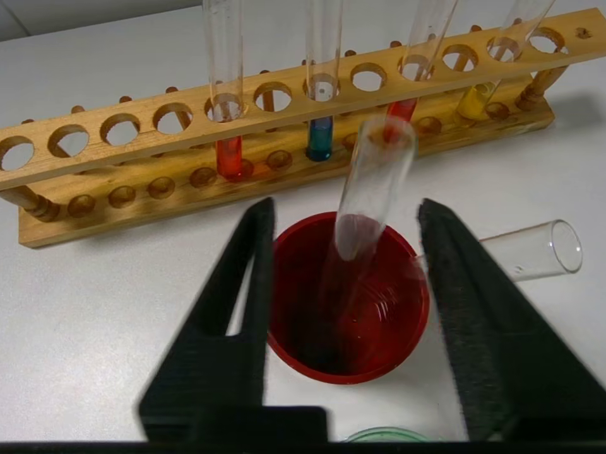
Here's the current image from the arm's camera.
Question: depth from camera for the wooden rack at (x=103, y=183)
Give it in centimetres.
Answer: Estimated at 30.6cm.

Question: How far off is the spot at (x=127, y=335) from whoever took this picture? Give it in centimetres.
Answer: I'd say 27.8cm.

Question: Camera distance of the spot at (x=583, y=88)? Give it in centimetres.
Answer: I'd say 35.1cm.

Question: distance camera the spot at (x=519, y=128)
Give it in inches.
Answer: The spot at (x=519, y=128) sits about 12.8in away.

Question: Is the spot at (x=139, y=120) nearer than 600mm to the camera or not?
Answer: yes

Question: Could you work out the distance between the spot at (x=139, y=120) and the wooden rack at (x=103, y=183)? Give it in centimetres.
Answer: That's roughly 9.1cm.

